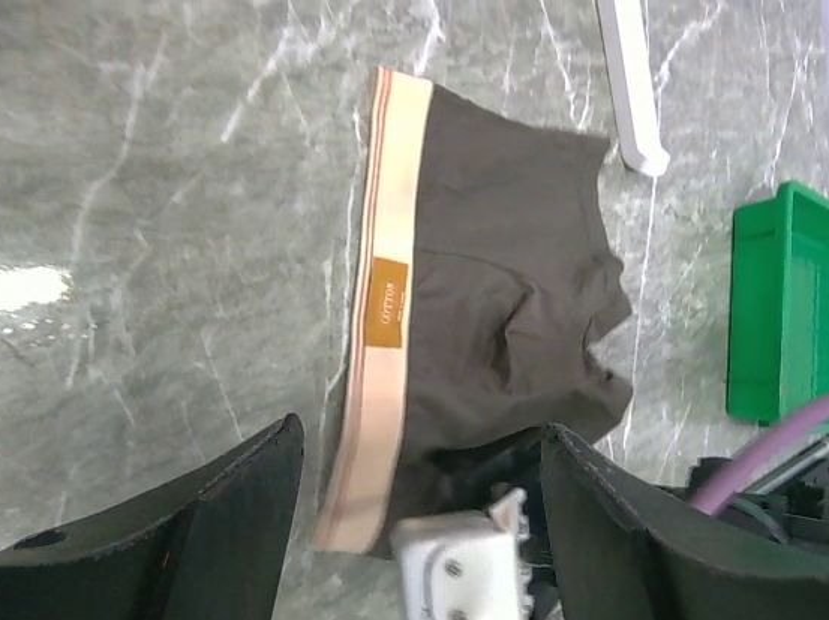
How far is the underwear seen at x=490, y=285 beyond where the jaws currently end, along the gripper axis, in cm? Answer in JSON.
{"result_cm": 23.3}
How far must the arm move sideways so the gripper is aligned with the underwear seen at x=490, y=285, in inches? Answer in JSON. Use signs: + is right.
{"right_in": 1.5}
